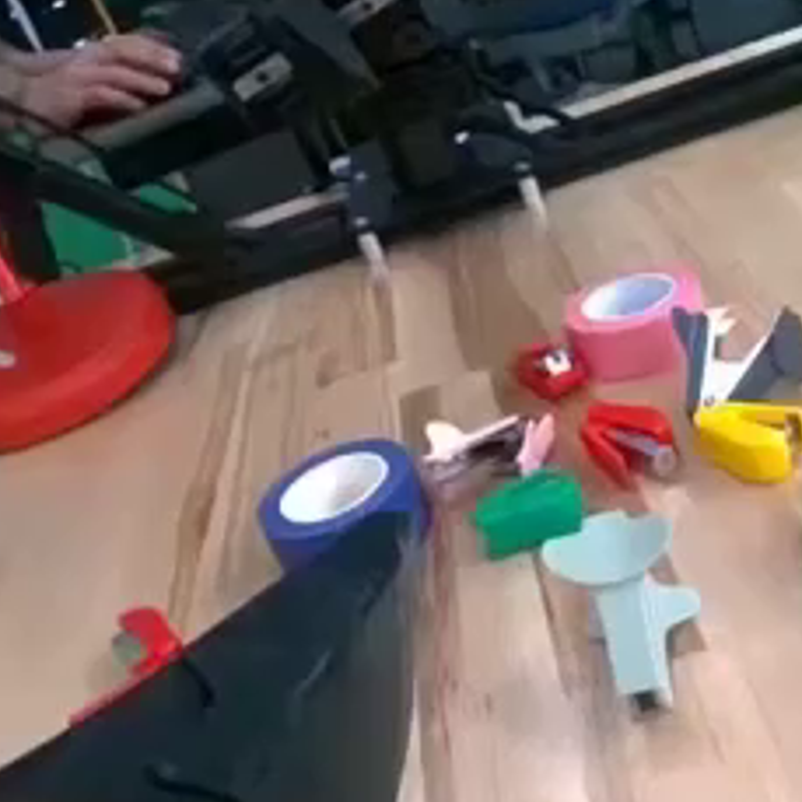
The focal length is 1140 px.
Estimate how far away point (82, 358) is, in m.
0.633
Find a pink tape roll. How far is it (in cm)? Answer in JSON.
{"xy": [618, 316], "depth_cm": 50.0}
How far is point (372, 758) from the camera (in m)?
0.085
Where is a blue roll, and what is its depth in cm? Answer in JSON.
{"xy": [351, 481], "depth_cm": 43.3}
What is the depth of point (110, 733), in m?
0.064
